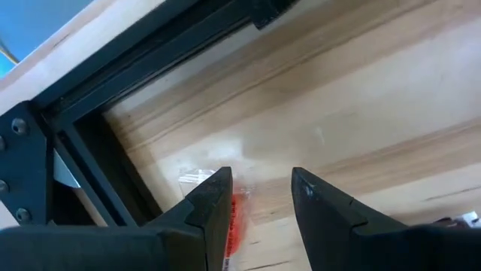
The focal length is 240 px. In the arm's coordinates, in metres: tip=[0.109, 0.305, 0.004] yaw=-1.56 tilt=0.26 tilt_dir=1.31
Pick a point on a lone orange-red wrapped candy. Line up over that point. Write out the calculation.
Lone orange-red wrapped candy: at (237, 221)
Where the gripper would land: (270, 165)
Gap right in the picture ≈ -0.018 m
Gap up in the picture ≈ -0.035 m
Picture right, in the arm's axes = (cos(yaw), sin(yaw)) = (cos(-1.56), sin(-1.56)) = (0.011, -1.000)
Picture up, in the arm's axes = (-sin(yaw), cos(yaw)) = (1.000, 0.011)
Move = gap right × picture right + gap up × picture up = -0.018 × (0.011, -1.000) + (-0.035) × (1.000, 0.011) = (-0.035, 0.018) m
Goal = tip + move = (0.109, 0.305) + (-0.035, 0.018) = (0.074, 0.323) m
Distance to move = √((-0.035)² + 0.018²) = 0.039 m
Lined up before moving (within 0.02 m)? 0.039 ≥ 0.02, so no
